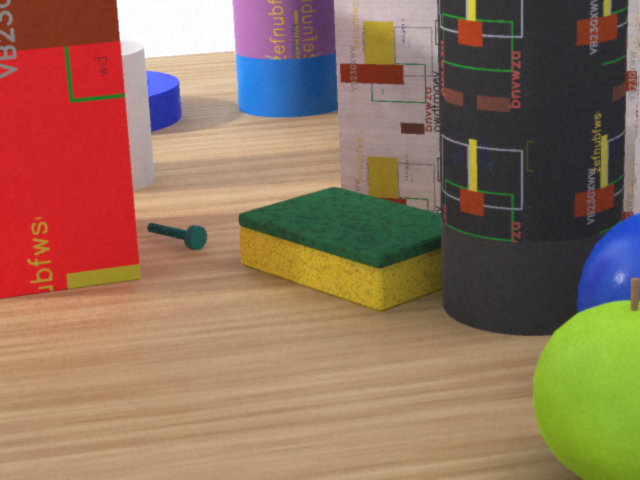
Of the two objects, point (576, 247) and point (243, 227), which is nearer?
point (576, 247)

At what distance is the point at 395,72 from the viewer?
2.422 feet

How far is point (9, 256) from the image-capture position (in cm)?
65.4

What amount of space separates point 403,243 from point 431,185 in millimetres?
128

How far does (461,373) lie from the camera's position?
21.90 inches

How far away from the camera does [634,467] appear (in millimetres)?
437

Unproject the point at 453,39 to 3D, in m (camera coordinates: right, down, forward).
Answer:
(0.053, -0.079, 0.572)

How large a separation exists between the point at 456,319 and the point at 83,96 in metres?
0.192

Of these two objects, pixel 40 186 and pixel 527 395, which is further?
pixel 40 186

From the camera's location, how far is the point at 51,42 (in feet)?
2.076

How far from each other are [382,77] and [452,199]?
0.163 meters

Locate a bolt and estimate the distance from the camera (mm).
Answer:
(189, 237), 710 mm

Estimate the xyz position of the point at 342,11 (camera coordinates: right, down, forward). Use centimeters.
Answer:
(1.1, -11.6, 73.8)

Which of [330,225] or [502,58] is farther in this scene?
[330,225]

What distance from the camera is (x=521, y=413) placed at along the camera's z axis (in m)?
0.520

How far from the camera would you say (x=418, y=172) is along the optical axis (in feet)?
2.463

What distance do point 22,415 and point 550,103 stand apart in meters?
0.232

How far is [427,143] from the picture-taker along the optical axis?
74.4cm
